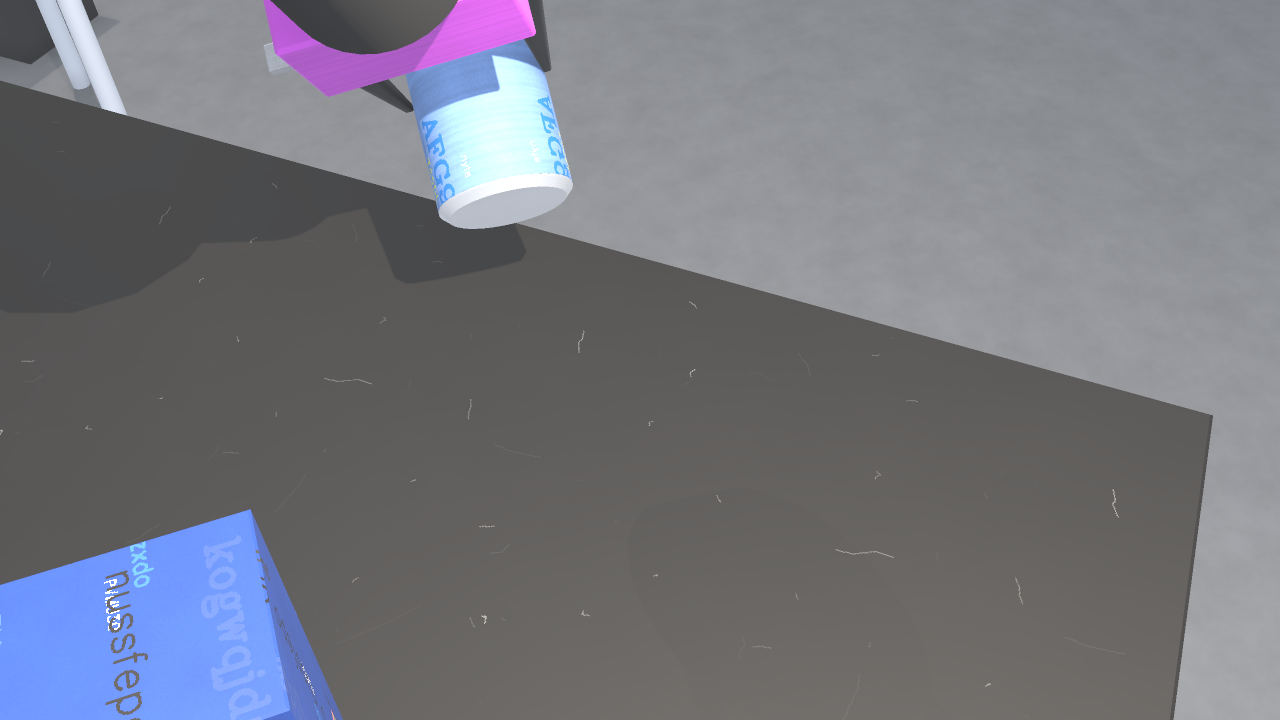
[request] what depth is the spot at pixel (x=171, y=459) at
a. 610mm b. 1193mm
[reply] a
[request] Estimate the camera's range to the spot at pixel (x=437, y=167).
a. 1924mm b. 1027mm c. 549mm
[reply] c
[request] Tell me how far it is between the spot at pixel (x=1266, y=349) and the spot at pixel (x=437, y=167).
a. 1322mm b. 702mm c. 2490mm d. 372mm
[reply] a
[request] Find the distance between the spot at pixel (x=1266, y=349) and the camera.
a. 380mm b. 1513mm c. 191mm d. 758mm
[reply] b
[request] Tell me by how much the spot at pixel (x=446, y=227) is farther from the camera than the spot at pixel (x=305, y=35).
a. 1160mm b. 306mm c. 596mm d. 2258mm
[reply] b
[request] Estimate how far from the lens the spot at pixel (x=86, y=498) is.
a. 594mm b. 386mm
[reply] a
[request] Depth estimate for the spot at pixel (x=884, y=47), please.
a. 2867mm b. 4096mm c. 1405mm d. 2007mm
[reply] d
